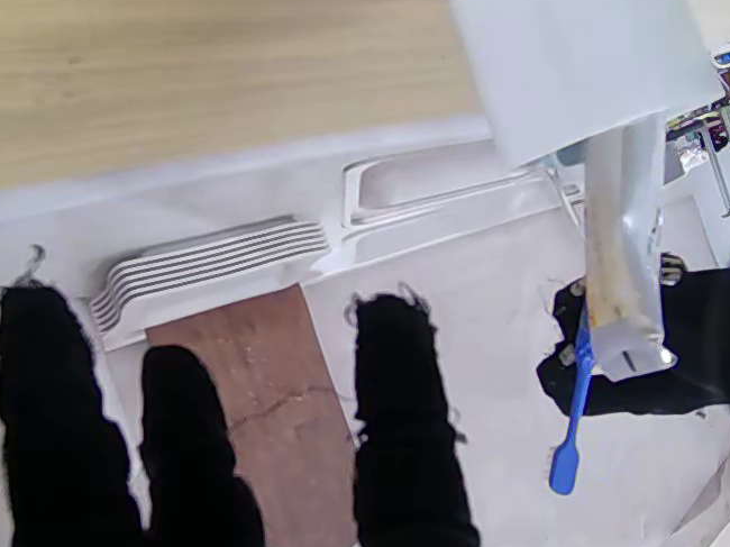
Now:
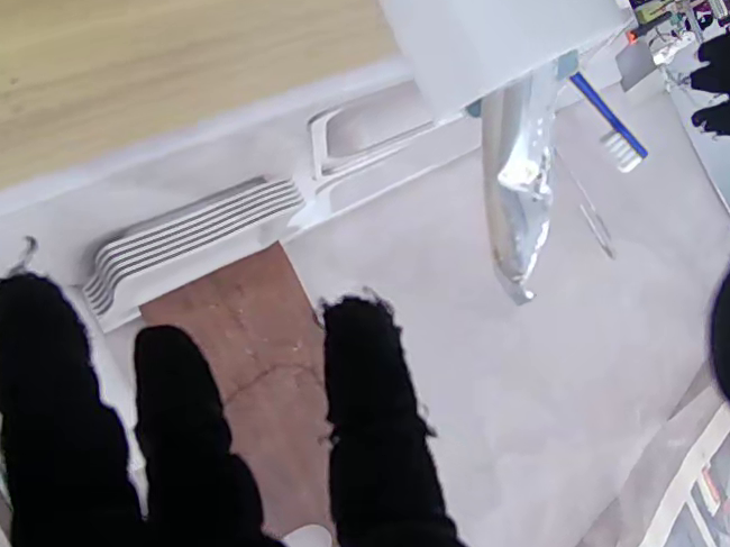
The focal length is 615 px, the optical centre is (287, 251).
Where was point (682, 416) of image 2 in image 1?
[686, 531]
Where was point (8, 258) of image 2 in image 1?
[16, 266]
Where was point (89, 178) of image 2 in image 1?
[118, 188]
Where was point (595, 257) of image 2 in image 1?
hidden
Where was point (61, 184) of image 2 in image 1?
[88, 190]
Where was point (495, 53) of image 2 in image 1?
[587, 102]
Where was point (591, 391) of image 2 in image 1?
[597, 491]
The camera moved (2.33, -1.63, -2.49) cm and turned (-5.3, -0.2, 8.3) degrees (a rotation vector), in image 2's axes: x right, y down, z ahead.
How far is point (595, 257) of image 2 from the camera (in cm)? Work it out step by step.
Match in image 1: hidden, so can't triangulate
Estimated depth ~ 90.9 cm
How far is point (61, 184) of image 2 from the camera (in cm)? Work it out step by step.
Match in image 1: (88, 190)
Lens distortion: small
Without the rotation = (88, 190) rotated by (5.3, 0.2, -8.3) degrees = (77, 162)
Disparity in y = 162 - 184 = -22 px
Pixels from centre = 162 - 251 = -89 px
Depth = (focal length * move down - pixels from centre * move ahead) / disparity = (615 * (-1.63) - (-89) * (-2.49)) / (-22) = (-1002.45 - 221.61) / (-22) = -1224.06 / (-22) = 55.6 cm
